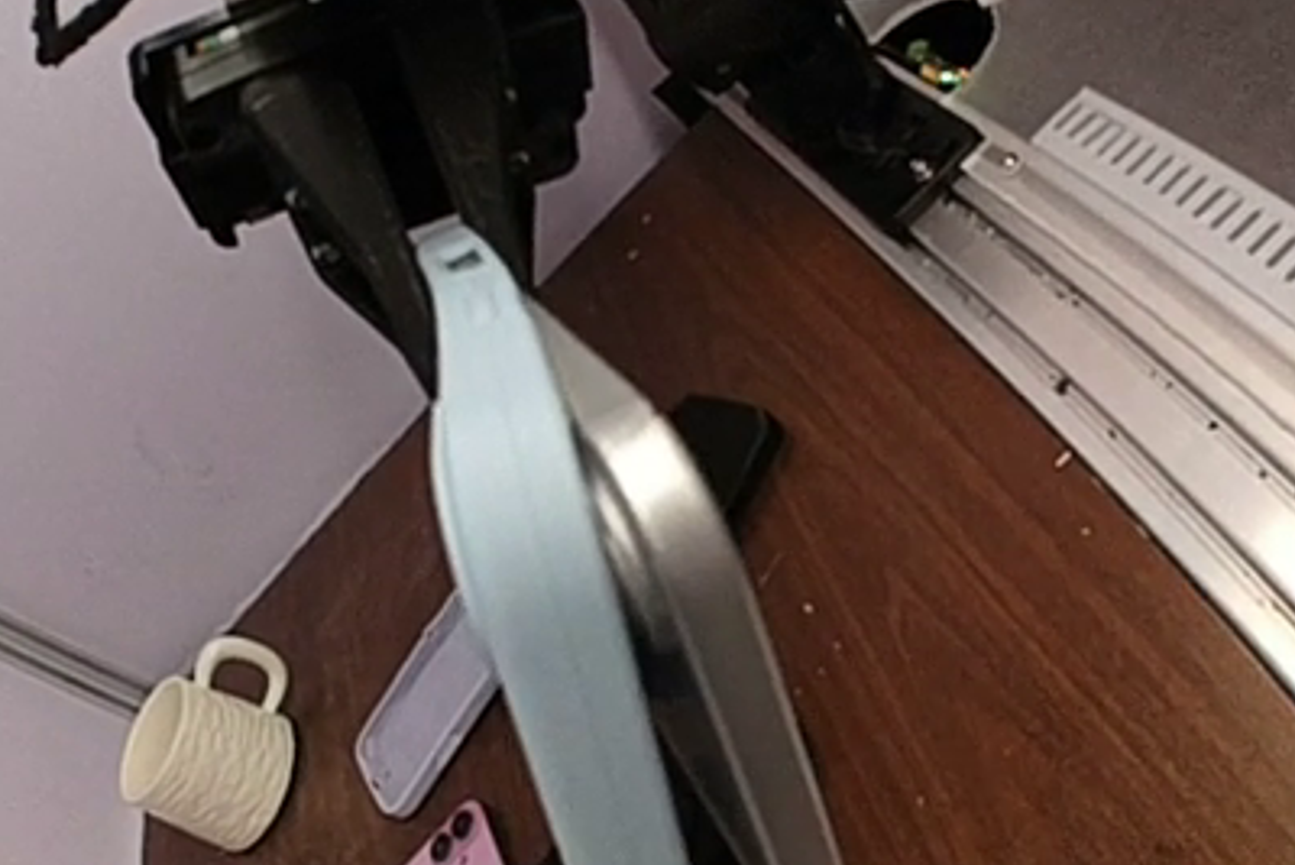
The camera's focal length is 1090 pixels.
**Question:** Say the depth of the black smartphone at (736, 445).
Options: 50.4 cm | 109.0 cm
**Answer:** 50.4 cm

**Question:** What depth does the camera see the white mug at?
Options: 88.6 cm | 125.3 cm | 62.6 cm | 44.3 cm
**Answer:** 62.6 cm

